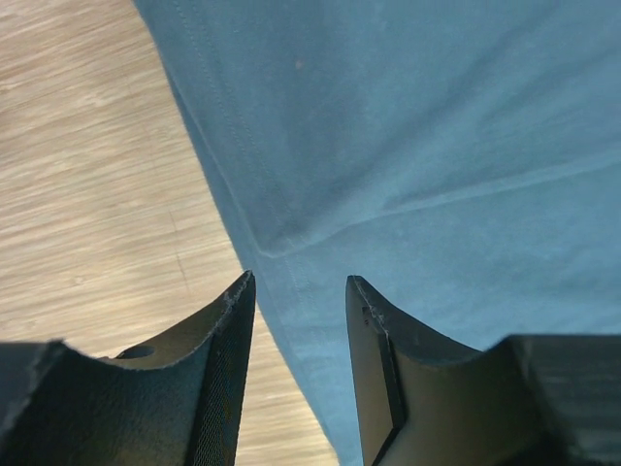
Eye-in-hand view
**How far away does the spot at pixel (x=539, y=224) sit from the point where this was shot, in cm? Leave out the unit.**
19.1

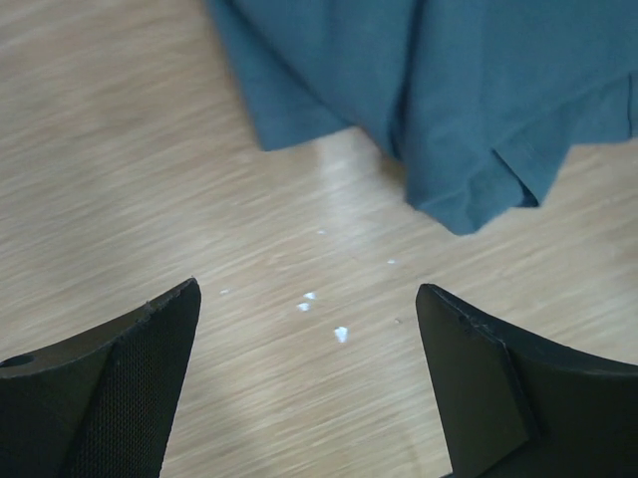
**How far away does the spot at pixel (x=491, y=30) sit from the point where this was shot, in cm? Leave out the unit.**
23.5

